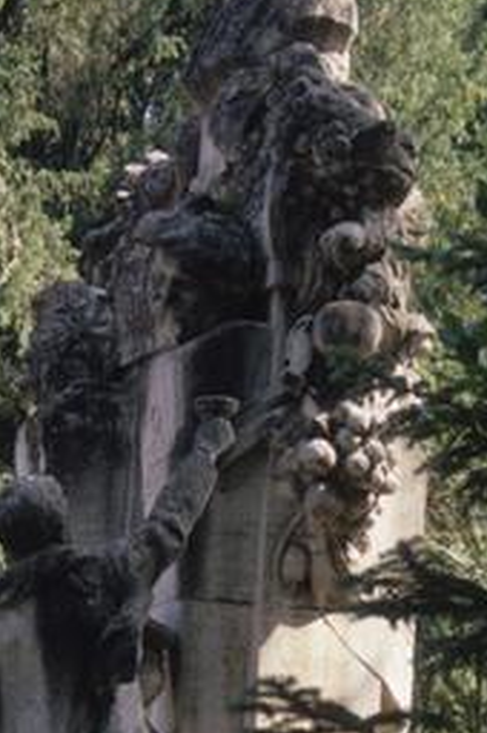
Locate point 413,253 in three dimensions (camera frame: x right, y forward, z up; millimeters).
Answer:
(415, 6560, 275)

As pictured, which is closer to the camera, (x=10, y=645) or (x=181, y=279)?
(x=10, y=645)

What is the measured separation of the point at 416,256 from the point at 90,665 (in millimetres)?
2728

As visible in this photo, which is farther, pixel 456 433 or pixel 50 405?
pixel 50 405

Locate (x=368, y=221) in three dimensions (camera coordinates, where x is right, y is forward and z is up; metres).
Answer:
(0.47, 10.18, 0.55)

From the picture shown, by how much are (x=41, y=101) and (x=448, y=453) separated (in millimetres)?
18715

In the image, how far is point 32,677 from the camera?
884 cm

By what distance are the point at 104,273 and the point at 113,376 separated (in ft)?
3.18

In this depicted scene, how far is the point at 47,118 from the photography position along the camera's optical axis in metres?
23.0

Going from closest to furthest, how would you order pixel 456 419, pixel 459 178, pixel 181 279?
pixel 456 419
pixel 181 279
pixel 459 178

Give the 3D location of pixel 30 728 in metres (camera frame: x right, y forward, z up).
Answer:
(-0.71, 8.81, -1.20)

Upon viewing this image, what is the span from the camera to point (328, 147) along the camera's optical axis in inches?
401

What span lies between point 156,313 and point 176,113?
13.5 metres

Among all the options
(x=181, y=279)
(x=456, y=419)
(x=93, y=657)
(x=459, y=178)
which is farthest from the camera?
(x=459, y=178)

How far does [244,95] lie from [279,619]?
88.5 inches

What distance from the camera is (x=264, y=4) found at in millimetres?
11202

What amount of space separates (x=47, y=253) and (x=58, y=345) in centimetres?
1036

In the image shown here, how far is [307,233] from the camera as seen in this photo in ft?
33.6

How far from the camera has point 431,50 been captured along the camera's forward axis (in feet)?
77.5

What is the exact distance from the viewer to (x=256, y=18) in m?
11.2

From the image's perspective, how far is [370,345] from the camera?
977 centimetres

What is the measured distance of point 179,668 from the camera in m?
10.0

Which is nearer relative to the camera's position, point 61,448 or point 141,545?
point 141,545
